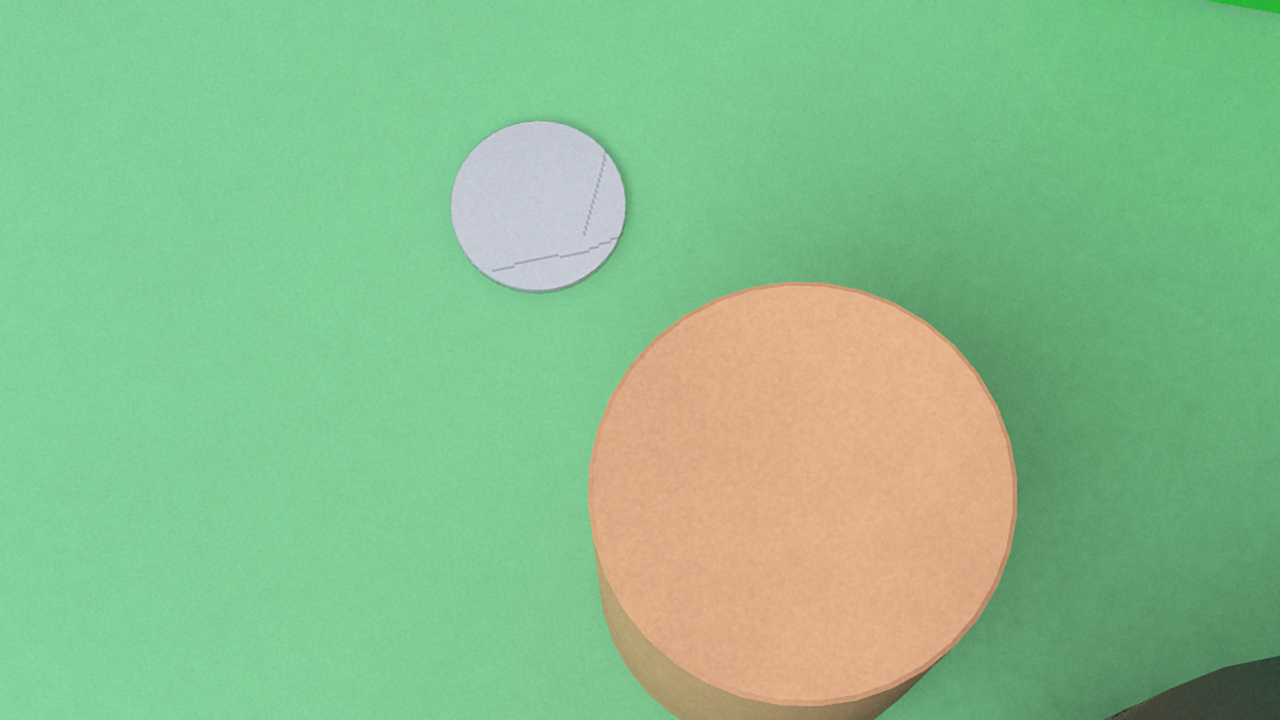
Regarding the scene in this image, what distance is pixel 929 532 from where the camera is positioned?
316mm

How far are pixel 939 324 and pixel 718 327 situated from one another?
0.260 feet

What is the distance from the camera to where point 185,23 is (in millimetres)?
402

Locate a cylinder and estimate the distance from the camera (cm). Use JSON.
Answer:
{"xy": [797, 505], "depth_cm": 31.6}

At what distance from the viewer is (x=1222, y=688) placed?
24.0 cm

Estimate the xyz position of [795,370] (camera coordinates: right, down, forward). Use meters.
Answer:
(0.018, 0.001, 0.320)

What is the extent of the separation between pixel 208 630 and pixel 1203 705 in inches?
7.16

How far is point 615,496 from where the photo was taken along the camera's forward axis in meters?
0.317

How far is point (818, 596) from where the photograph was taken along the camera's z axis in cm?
31.4

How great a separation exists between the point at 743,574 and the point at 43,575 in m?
0.118

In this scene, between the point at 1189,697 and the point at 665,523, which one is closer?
the point at 1189,697

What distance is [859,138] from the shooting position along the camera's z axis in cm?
39.8

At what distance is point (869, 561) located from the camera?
1.034 ft

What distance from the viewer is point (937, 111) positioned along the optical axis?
0.399 meters

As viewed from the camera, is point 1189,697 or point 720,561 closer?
point 1189,697

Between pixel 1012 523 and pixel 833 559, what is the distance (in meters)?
0.021

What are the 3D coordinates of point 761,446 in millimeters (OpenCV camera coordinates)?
(14, 10, 318)

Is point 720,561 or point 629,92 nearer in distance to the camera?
point 720,561
